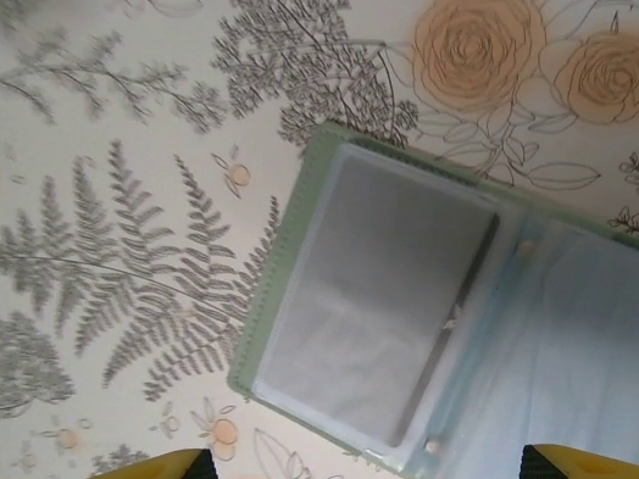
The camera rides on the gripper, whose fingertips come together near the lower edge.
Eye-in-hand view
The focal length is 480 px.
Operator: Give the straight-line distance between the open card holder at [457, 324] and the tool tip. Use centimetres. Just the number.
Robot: 7.1
